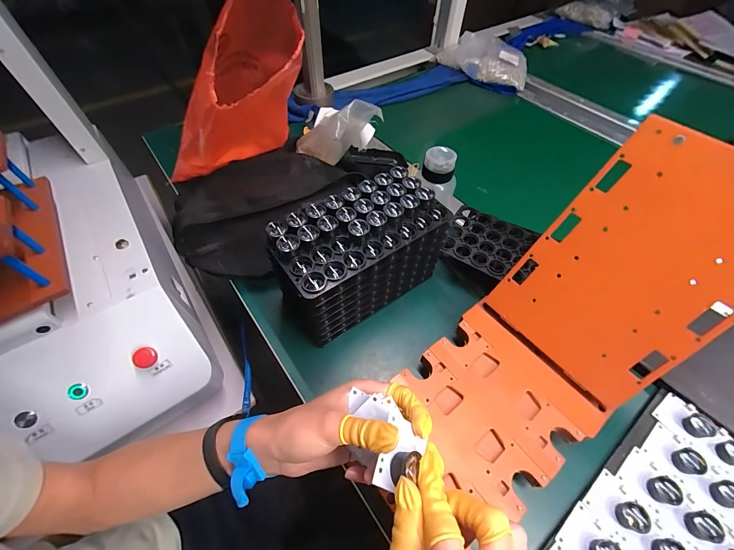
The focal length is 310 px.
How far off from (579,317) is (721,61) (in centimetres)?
114.0

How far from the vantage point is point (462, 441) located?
0.991 ft

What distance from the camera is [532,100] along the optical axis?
75.8 cm

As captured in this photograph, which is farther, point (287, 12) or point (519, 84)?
point (519, 84)

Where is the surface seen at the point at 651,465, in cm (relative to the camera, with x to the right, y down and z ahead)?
(28.7, 19.2, 31.4)

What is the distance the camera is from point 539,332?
1.132 ft

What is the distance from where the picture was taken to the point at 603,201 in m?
0.30

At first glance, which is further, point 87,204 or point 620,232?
point 87,204

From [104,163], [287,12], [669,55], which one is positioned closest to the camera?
[287,12]

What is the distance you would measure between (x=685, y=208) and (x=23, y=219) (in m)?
0.81

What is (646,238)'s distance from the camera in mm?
288

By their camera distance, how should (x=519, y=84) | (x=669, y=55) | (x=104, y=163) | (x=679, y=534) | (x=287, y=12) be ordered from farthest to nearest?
(x=669, y=55) > (x=519, y=84) > (x=104, y=163) > (x=287, y=12) > (x=679, y=534)

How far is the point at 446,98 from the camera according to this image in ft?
2.50

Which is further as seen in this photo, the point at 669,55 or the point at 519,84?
the point at 669,55

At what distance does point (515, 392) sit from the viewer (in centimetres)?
33.1

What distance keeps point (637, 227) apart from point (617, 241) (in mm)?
19

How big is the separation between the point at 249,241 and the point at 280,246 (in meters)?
0.19

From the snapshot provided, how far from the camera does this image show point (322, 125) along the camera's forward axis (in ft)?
1.60

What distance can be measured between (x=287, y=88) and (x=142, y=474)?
528 mm

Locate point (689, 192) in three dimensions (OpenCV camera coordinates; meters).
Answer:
(0.278, -0.071, 0.268)

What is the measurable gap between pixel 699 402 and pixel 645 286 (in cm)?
17.6

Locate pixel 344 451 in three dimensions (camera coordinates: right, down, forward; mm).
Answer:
(-19, 154, 271)

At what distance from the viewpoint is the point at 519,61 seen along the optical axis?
77.8 cm
